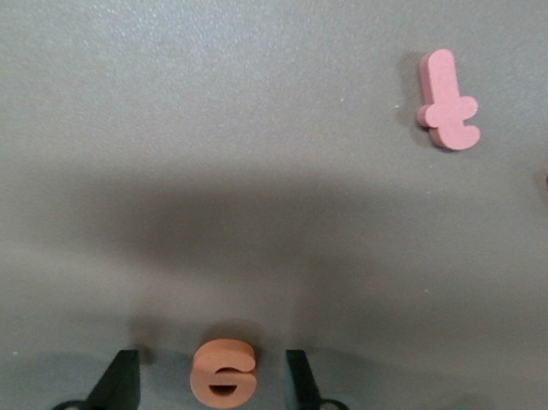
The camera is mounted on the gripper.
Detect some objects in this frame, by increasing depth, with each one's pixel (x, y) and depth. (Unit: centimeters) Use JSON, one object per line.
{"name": "pink foam letter", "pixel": [444, 111], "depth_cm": 13.0}
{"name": "orange foam letter", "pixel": [222, 376], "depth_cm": 15.3}

